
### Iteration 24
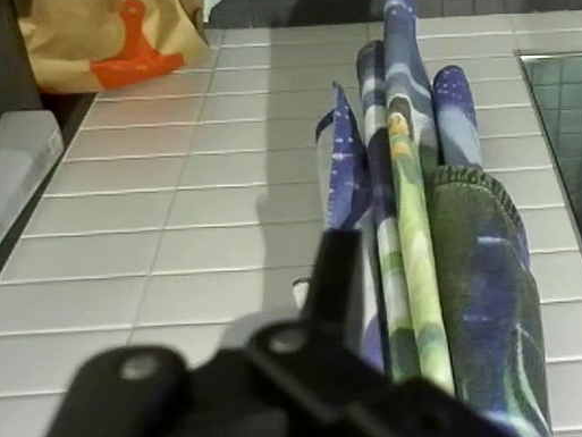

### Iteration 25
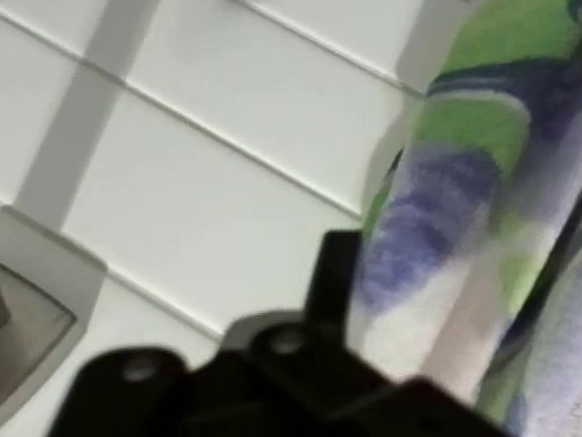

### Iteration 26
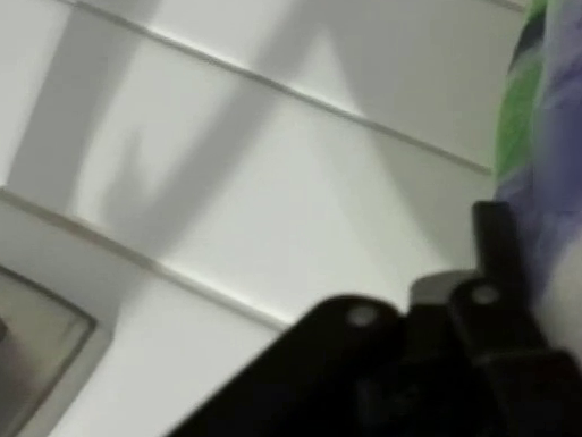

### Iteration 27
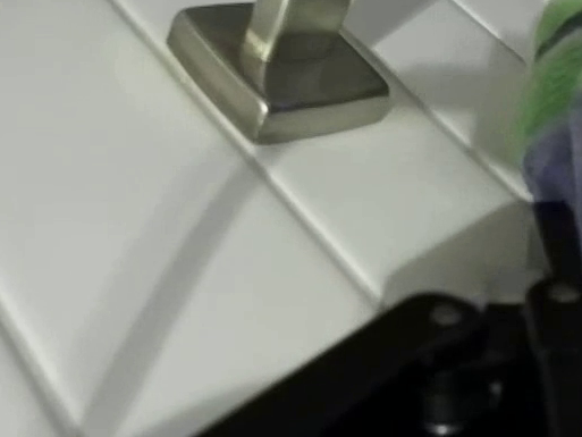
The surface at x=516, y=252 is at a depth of 23 centimetres.
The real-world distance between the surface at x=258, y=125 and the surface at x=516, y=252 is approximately 8 centimetres.
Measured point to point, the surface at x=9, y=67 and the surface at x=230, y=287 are 9 centimetres apart.
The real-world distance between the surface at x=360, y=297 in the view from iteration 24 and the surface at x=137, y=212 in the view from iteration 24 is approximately 88 centimetres.
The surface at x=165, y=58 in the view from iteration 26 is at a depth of 29 centimetres.
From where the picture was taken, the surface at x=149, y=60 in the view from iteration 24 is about 108 centimetres away.
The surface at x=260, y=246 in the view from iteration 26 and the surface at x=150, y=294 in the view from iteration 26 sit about 3 centimetres from each other.
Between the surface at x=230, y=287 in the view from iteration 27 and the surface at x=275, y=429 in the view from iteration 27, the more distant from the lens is the surface at x=230, y=287 in the view from iteration 27.
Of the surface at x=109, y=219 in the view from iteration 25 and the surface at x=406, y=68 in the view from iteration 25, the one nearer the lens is the surface at x=109, y=219 in the view from iteration 25.
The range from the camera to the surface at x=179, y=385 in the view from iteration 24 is 11 centimetres.
